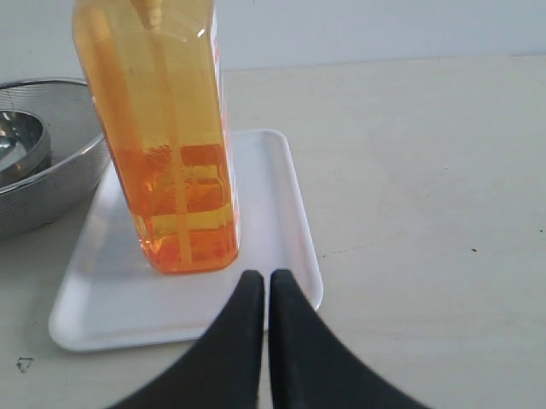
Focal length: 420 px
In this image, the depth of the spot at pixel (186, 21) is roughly 23.2 cm.
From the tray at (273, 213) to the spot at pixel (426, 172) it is 16.5 cm.
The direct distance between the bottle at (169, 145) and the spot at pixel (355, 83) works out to 41.3 cm.
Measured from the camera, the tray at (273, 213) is 38.9 cm away.
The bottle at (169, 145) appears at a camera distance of 26.5 cm.
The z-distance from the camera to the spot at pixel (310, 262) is 33.1 cm.
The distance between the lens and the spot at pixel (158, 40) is 22.8 cm.
